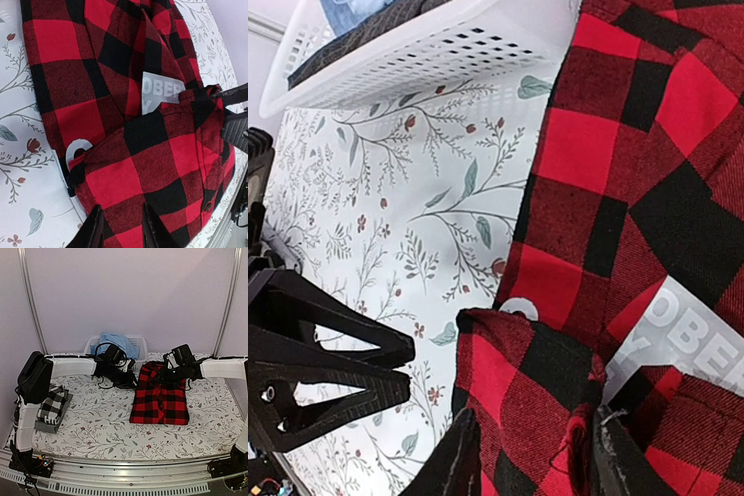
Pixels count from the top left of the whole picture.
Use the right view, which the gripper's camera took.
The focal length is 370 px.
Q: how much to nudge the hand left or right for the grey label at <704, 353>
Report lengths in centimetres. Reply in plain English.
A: Looks like 6.5 centimeters right.
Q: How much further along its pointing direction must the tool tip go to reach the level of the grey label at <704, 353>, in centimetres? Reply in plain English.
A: Estimated 3.1 centimeters.
